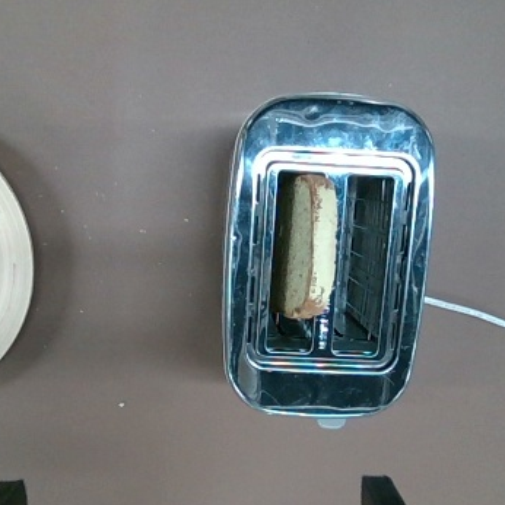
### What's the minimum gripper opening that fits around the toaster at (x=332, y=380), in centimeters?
15.6 centimeters

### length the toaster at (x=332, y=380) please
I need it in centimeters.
24.8 centimeters

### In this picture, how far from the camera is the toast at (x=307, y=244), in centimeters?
39.6 centimeters

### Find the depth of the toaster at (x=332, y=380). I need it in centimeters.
44.3 centimeters

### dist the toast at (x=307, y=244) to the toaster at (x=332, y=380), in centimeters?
11.7 centimeters

